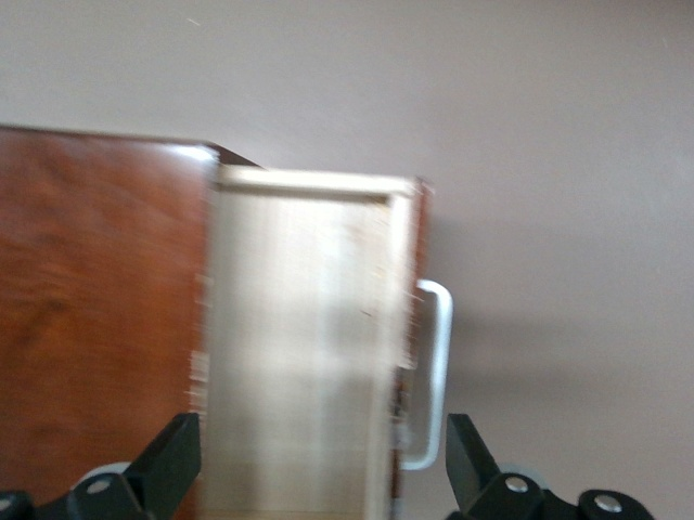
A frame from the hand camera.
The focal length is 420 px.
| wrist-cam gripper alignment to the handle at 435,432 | 8.7 cm right / 10.8 cm down |
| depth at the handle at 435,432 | 37.8 cm |
